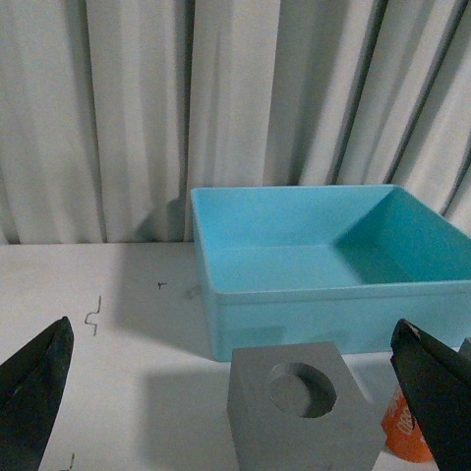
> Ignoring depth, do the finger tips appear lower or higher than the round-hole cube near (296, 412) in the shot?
Higher
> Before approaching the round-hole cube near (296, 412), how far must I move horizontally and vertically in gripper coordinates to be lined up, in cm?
7.2 centimetres right / 18.7 centimetres down
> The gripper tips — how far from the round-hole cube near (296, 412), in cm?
Approx. 22.9 centimetres
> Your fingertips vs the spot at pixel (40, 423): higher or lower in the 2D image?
Higher
